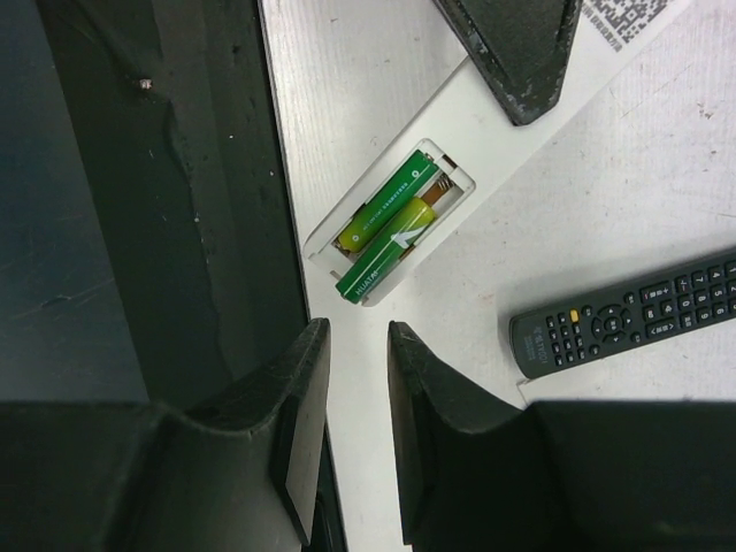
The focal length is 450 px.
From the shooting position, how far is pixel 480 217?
30.2cm

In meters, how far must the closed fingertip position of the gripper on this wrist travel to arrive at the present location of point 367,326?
0.18

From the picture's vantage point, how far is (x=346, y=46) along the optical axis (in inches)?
10.86

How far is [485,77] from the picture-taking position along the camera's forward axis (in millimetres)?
128

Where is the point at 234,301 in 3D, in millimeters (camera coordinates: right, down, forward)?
(-95, 20, 328)

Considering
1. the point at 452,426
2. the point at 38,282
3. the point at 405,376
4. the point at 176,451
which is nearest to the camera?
the point at 176,451

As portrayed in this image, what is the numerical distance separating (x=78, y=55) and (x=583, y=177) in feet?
1.09

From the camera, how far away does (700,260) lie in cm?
29.0

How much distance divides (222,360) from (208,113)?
17.7cm

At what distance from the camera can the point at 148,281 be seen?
325 mm

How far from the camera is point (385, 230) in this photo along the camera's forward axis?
155 millimetres

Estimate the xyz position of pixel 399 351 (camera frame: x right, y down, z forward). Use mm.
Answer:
(8, 19, 113)

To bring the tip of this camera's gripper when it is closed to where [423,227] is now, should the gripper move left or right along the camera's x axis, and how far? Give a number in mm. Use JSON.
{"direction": "right", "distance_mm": 23}

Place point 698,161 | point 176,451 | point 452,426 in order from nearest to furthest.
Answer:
point 176,451, point 452,426, point 698,161

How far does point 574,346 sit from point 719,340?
0.12 metres

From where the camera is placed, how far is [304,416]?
89 millimetres

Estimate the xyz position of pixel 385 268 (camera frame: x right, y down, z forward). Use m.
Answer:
(0.007, -0.002, 0.157)

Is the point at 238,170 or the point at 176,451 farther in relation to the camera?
the point at 238,170

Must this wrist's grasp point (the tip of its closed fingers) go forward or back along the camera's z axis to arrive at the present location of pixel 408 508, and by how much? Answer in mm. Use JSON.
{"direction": "back", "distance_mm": 62}

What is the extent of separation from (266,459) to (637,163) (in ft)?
1.02

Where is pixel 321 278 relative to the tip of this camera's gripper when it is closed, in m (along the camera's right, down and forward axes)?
(-0.028, -0.016, 0.171)

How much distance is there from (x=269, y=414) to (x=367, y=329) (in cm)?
25.9

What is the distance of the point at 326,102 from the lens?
0.29 m

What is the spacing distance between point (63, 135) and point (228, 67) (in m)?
0.12

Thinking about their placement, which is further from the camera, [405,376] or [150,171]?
[150,171]

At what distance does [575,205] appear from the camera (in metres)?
0.30

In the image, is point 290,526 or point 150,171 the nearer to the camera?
point 290,526
